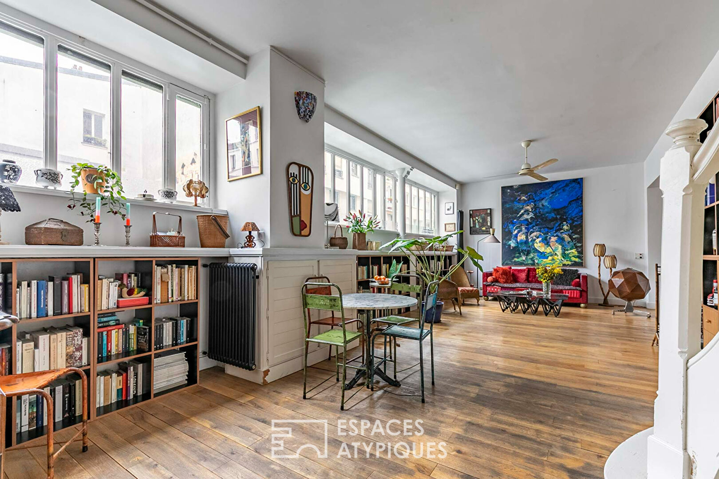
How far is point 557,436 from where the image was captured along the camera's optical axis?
2.20 meters

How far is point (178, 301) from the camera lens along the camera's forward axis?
2916 mm

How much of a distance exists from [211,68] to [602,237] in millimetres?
8440

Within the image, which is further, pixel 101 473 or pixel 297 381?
pixel 297 381

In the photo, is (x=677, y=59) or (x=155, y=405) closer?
(x=155, y=405)

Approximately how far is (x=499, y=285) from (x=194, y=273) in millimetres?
6771

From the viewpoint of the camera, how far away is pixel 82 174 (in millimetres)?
2619

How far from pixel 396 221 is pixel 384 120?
9.02 ft

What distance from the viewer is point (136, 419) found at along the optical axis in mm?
2432

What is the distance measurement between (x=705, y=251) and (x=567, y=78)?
2.21 m

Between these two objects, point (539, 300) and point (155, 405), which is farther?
point (539, 300)

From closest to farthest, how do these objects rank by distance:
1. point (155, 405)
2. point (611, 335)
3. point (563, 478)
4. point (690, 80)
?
point (563, 478)
point (155, 405)
point (690, 80)
point (611, 335)

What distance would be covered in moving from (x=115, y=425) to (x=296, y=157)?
2633 millimetres

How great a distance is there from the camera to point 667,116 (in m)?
4.87

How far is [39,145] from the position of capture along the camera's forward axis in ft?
8.52

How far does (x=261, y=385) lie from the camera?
10.0ft

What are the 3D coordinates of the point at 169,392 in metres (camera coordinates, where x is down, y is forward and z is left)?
(1.25, 2.86, 1.55)

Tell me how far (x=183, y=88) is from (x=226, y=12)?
1052 mm

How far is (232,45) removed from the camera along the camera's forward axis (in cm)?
326

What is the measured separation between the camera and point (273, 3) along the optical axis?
2.69m

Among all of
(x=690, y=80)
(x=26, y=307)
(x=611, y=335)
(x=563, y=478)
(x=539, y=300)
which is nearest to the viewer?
(x=563, y=478)

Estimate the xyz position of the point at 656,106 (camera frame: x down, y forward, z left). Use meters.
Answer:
(-1.74, 4.58, -3.88)

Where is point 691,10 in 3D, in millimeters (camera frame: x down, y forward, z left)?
(-1826, 2793, -2642)
